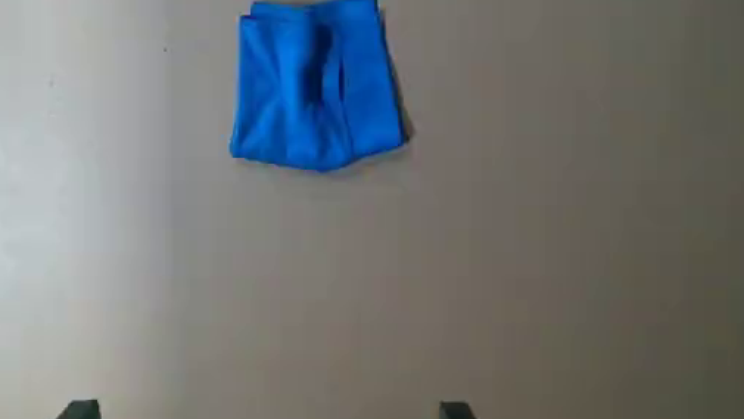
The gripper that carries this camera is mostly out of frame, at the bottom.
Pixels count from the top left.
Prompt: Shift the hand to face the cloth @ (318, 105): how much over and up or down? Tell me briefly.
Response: Just 0.8 inches to the right and 4.1 inches up.

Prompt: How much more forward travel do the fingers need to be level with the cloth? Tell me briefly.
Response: Still 15.4 inches.

